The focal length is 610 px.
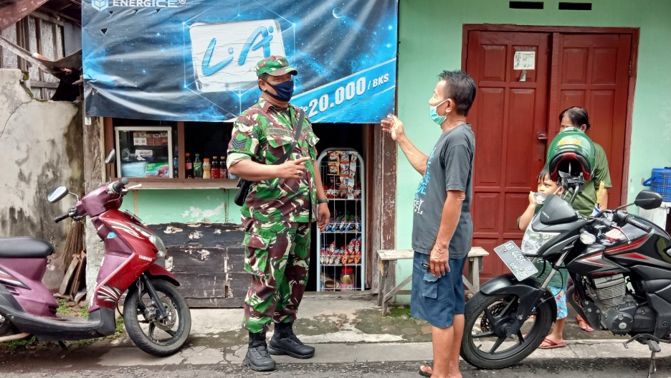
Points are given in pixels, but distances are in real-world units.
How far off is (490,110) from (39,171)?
4.20 metres

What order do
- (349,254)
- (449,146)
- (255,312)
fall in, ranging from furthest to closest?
(349,254)
(255,312)
(449,146)

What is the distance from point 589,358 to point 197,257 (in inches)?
127

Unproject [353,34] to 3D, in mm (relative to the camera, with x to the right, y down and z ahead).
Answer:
(152, -1265, 4976)

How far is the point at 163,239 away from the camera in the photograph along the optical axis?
5366 mm

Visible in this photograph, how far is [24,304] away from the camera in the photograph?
3952 millimetres

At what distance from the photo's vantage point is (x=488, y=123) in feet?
18.2

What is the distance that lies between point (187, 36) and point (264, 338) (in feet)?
8.32

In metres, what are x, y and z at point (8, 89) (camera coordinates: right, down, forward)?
(-2.94, -0.89, 5.58)

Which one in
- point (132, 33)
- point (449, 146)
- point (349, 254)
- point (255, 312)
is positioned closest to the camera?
point (449, 146)

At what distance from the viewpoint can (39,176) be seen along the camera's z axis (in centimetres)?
571

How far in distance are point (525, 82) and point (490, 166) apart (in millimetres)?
830

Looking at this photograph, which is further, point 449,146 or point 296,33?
point 296,33

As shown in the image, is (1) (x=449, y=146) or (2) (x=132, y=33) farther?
(2) (x=132, y=33)

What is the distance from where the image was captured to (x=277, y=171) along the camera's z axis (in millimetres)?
3615

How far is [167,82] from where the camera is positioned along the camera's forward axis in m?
5.05

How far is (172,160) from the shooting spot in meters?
5.65

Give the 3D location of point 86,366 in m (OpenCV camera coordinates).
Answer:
(-1.67, 1.19, 4.10)

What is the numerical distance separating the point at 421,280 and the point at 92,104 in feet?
10.4

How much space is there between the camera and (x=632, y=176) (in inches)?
218

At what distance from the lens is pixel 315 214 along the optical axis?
13.6ft

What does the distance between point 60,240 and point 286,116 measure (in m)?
3.11

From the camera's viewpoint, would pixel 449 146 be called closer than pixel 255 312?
Yes
